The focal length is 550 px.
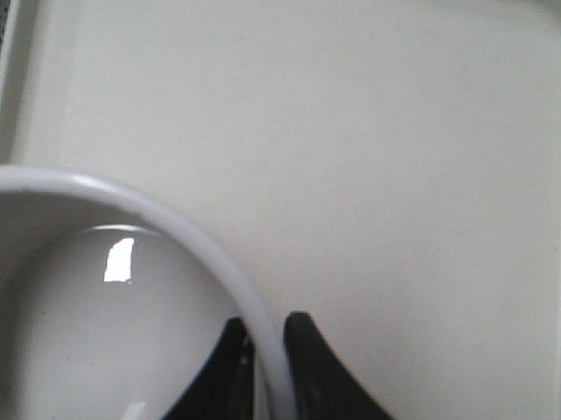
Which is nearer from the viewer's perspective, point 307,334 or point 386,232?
point 307,334

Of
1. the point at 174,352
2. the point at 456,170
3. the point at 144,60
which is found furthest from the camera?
the point at 456,170

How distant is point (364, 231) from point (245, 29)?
0.09 meters

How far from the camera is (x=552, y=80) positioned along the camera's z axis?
0.23 metres

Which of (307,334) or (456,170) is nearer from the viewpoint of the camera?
(307,334)

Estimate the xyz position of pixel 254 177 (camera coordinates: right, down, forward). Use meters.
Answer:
(-0.010, -0.012, 0.199)

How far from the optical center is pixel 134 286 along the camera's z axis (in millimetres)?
173

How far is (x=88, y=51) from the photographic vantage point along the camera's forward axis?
0.19 metres

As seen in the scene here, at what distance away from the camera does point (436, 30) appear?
8.68 inches

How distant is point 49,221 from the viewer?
0.475 feet

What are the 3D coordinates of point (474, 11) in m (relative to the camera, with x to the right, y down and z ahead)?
(0.078, -0.080, 0.225)

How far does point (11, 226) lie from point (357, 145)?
124 mm

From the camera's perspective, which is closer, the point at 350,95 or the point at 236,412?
the point at 236,412

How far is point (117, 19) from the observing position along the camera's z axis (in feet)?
0.64

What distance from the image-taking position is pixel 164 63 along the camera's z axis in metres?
0.20

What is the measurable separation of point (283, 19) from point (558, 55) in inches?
4.51

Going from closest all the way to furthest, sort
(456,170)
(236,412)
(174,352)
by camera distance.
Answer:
(236,412) → (174,352) → (456,170)

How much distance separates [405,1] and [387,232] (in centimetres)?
9.2

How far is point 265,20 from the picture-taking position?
0.675 feet

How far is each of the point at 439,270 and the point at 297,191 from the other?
6.2cm

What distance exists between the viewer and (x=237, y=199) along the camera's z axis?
0.20 metres

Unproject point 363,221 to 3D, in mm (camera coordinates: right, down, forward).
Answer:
(31, 4, 206)

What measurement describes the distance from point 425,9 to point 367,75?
37 mm
